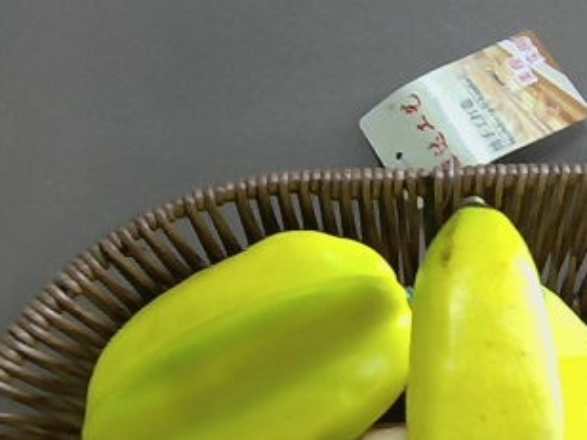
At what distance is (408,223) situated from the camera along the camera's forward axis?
0.273 m

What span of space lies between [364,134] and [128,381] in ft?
0.420

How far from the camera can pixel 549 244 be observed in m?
0.275

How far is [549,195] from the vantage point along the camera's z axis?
26.6cm

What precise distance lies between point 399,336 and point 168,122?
0.447 feet

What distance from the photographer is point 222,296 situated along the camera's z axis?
0.244 meters

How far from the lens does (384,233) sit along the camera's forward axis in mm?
275

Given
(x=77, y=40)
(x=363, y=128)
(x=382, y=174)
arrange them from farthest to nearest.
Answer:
(x=77, y=40)
(x=363, y=128)
(x=382, y=174)

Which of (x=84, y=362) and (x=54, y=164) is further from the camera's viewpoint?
(x=54, y=164)

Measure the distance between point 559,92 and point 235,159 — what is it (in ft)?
0.388

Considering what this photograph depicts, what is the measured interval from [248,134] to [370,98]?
46 mm

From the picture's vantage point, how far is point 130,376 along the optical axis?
0.245 meters

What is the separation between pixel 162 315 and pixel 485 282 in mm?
103

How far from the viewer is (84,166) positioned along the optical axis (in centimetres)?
32.9

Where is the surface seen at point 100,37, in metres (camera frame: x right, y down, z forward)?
(-0.072, -0.068, 0.341)

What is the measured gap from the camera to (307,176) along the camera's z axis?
0.271 metres

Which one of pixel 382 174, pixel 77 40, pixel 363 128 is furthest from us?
pixel 77 40

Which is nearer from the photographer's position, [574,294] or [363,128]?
[574,294]

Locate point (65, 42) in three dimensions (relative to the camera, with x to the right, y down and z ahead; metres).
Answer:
(-0.084, -0.066, 0.342)

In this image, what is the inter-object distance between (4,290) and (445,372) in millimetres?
198

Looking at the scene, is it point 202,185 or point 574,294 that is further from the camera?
point 202,185

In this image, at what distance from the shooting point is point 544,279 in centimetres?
28.3

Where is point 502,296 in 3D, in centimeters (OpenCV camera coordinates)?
(4.3, 1.6, 17.9)
